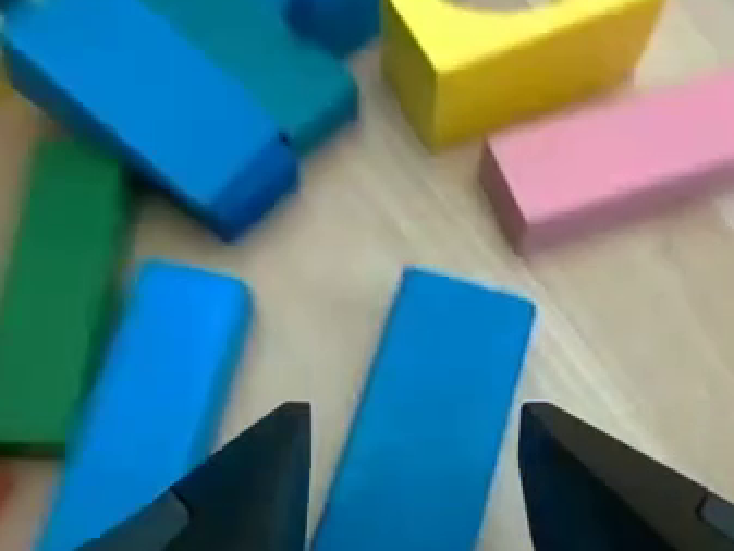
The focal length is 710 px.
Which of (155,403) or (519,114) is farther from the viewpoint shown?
(519,114)

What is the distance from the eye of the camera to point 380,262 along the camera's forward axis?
0.171 meters

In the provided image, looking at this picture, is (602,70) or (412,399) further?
(602,70)

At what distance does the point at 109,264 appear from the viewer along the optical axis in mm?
161

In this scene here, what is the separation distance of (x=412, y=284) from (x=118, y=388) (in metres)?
0.066

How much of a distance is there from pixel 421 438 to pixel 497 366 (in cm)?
2.2

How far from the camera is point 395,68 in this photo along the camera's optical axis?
179 millimetres

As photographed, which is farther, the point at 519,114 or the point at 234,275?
the point at 519,114

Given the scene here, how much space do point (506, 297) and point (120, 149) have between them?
3.62 inches

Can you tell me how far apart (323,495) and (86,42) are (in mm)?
113

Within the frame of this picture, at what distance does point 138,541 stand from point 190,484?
0.043 feet

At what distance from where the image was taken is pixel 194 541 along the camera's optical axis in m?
0.063

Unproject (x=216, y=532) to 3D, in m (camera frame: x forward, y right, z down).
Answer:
(0.064, -0.014, 0.024)

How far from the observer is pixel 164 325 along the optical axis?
152 mm

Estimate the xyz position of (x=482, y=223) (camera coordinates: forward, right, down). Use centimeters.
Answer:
(17.4, 2.8, -1.3)

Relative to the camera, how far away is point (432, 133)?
0.175m

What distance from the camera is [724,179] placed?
17.0 centimetres

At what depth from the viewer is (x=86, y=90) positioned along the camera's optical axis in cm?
15.7

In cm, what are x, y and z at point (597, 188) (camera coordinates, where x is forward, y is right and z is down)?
(16.1, 5.1, -1.9)

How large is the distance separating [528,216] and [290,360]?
62 millimetres

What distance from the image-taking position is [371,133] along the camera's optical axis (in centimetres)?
18.6
